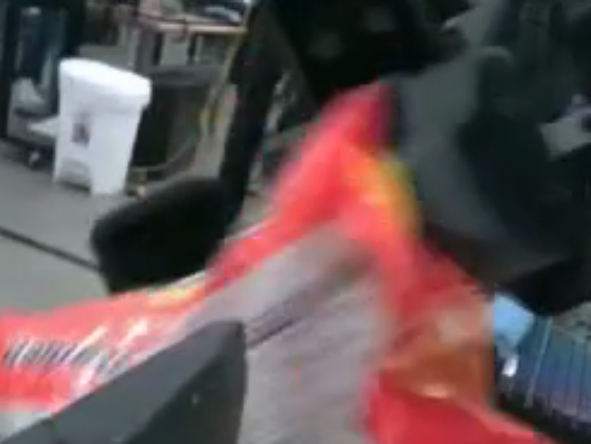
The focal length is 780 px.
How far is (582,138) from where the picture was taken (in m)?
0.202

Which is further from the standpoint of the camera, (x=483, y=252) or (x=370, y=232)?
(x=483, y=252)

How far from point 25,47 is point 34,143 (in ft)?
2.020

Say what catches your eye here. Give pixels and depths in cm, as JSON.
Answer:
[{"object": "packet", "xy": [329, 377], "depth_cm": 12.8}]

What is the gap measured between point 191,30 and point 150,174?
1029 mm

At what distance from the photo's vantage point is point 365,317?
0.423 feet

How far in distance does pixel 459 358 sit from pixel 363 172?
0.121ft

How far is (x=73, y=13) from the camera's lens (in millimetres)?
4787

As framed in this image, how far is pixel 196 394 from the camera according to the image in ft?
0.283

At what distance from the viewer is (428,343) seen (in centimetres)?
13.4

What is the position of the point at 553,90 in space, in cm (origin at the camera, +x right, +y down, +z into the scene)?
(7.3, -3.7, 21.4)

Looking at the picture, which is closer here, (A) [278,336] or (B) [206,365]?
(B) [206,365]

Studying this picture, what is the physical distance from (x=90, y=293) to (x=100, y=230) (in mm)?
3115

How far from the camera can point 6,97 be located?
16.134 feet

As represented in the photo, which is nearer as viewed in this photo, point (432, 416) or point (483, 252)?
point (432, 416)

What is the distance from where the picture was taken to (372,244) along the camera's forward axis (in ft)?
0.425

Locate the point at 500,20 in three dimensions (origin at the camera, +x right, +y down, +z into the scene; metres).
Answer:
(0.074, -0.072, 0.272)

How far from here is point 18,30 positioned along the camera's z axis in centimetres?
484.4
